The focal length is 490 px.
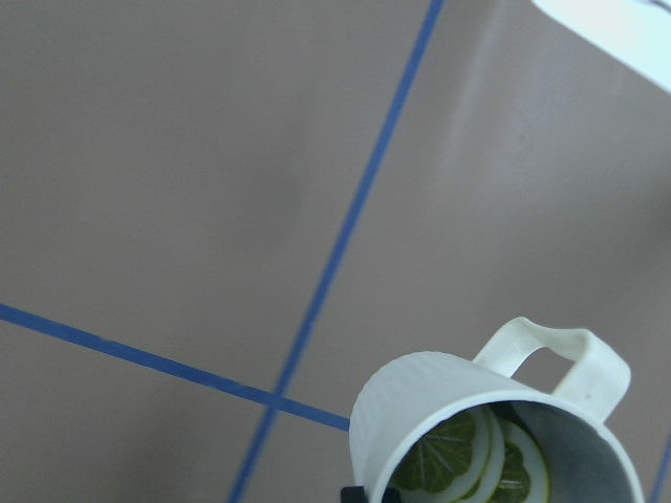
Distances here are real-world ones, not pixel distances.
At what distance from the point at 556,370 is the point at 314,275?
24.4cm

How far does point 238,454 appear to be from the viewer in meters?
0.369

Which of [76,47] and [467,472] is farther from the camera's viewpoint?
[76,47]

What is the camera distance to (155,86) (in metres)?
0.353

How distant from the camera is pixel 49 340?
0.335m

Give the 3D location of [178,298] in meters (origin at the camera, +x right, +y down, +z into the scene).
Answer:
(-0.115, 0.032, 0.358)

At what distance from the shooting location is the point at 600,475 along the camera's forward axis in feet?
0.598

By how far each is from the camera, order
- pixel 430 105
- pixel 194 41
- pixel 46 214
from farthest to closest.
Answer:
pixel 430 105 → pixel 194 41 → pixel 46 214

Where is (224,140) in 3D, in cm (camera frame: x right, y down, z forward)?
(-8.3, -8.5, 36.6)

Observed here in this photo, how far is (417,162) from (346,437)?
0.232 metres

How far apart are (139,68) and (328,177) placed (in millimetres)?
158

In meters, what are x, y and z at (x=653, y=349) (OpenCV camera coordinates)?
(0.311, 0.093, 0.476)

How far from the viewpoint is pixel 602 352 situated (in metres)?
0.211

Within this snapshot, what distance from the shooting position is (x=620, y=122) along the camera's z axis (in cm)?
46.2

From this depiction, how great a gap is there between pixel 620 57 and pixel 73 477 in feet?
1.909

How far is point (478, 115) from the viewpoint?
1.384ft

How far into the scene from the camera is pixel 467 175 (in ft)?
1.377

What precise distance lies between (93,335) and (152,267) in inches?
2.42

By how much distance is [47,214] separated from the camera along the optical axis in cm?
33.5

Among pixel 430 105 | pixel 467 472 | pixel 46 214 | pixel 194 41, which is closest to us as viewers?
pixel 467 472

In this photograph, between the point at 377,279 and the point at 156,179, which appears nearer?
the point at 156,179

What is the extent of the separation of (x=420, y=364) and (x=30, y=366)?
27.5cm

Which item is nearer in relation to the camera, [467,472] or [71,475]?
[467,472]
